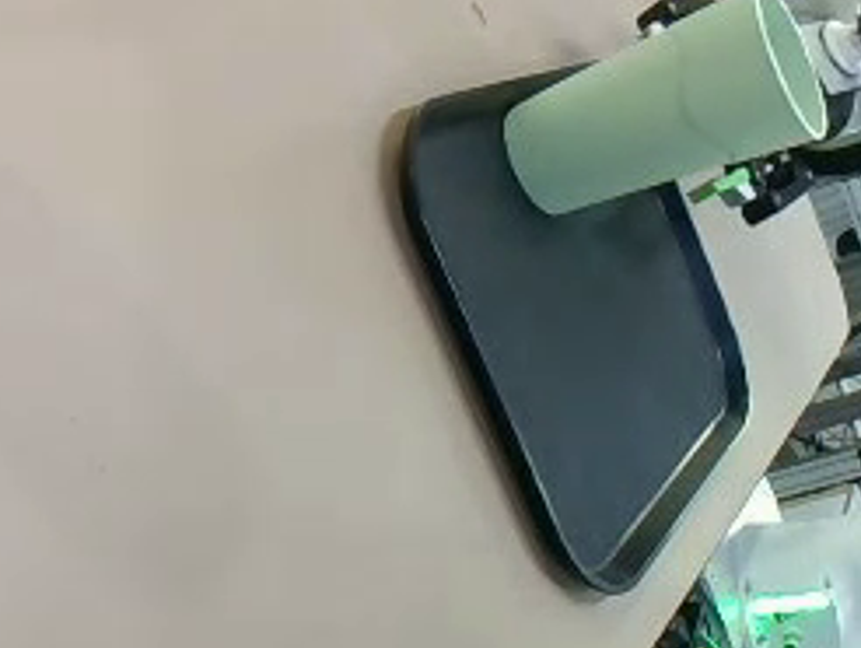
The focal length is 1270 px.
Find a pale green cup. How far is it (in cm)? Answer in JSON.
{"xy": [719, 89], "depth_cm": 58.2}
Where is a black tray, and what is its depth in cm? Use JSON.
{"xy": [593, 327], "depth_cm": 70.6}
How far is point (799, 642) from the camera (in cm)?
114.9
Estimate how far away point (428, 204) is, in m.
0.56
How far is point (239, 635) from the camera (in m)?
0.42
